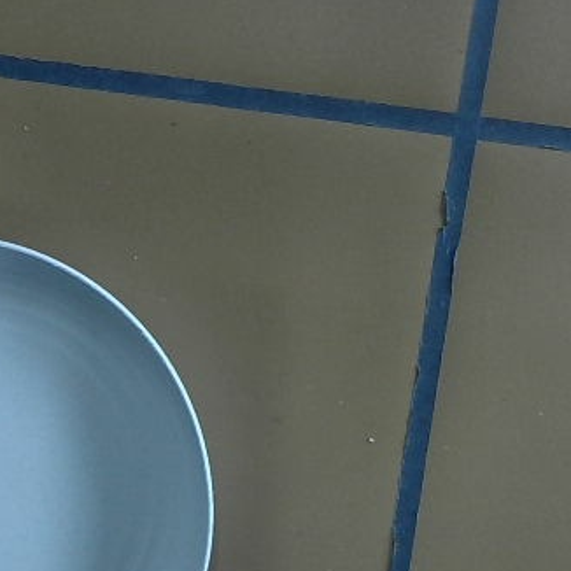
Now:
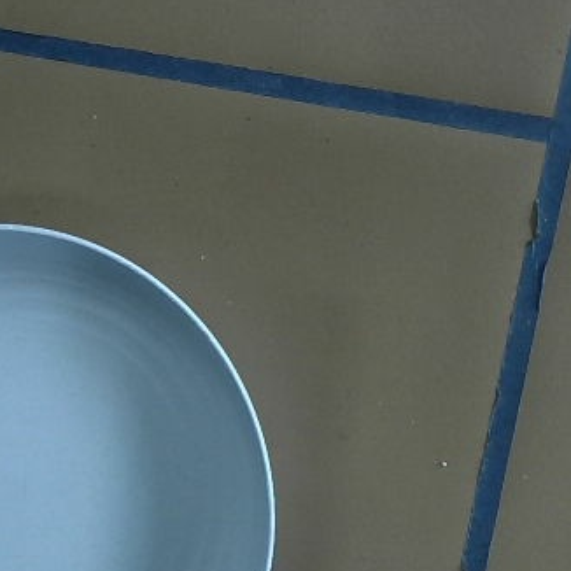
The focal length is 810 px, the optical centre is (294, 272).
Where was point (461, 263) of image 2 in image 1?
[379, 252]
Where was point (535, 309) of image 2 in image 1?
[448, 291]
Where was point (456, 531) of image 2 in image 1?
[386, 502]
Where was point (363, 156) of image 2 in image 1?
[283, 156]
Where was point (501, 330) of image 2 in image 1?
[419, 312]
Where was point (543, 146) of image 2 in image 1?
[449, 139]
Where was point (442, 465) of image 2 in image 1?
[370, 441]
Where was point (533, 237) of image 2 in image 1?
[443, 224]
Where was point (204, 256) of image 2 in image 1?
[137, 256]
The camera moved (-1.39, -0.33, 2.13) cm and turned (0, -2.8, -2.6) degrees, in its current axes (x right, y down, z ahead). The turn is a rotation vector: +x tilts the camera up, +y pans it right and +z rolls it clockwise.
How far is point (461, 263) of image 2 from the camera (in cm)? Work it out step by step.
Match in image 1: (379, 252)
Lens distortion: small
Without the rotation = (379, 252) rotated by (0, 2.8, 2.6) degrees = (420, 257)
Shift in x = 420 − 461 = -41 px
Pixels from centre = 420 − 294 = 126 px
Depth = (focal length × move right − pixels from centre × move ahead) ÷ shift = (810 × (-1.39) − 126 × 2.13) ÷ (-41) = (-1125.9 − 268.38) ÷ (-41) = -1394.28 ÷ (-41) = 34.0 cm
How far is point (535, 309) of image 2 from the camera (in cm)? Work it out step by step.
Match in image 1: (448, 291)
Lens distortion: small
Without the rotation = (448, 291) rotated by (0, 2.8, 2.6) degrees = (488, 299)
Shift in x = 488 − 535 = -47 px
Pixels from centre = 488 − 294 = 194 px
Depth = (focal length × move right − pixels from centre × move ahead) ÷ shift = (810 × (-1.39) − 194 × 2.13) ÷ (-47) = (-1125.9 − 413.22) ÷ (-47) = -1539.12 ÷ (-47) = 32.7 cm
